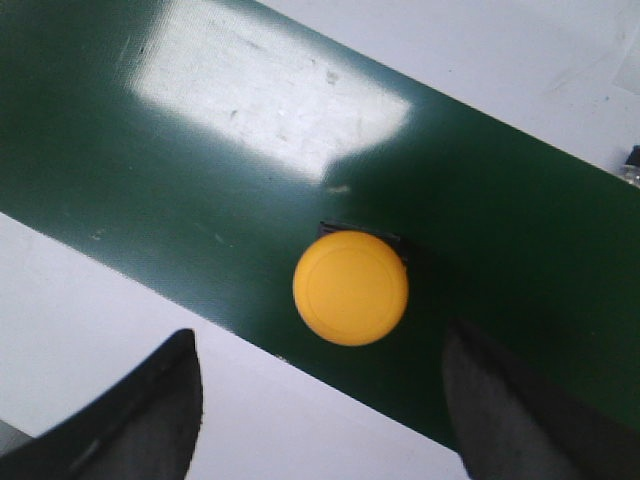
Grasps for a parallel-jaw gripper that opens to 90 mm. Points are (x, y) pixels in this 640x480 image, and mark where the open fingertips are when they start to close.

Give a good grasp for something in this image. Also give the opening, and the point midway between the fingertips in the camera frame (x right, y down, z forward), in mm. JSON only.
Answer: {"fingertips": [[274, 258], [432, 286]], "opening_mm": 57, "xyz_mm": [13, 16, 175]}

